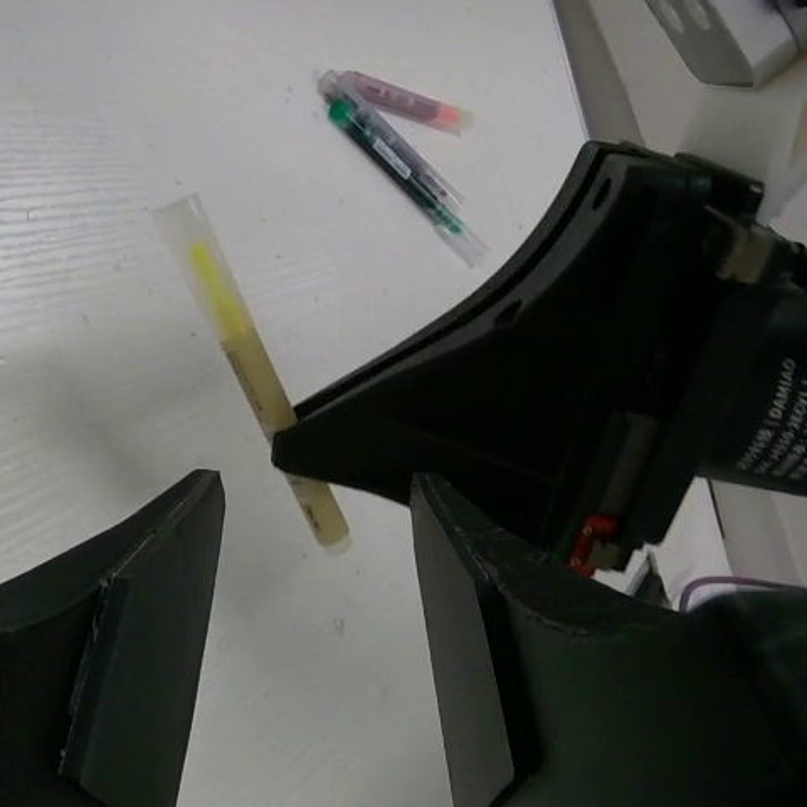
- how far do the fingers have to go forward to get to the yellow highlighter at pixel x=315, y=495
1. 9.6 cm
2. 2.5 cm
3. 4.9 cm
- 2. 2.5 cm
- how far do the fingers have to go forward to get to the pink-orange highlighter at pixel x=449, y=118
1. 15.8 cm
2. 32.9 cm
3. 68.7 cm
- 2. 32.9 cm
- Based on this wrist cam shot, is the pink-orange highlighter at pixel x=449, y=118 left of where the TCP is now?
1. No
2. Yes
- 1. No
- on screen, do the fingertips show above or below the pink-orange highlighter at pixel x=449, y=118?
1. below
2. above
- 1. below
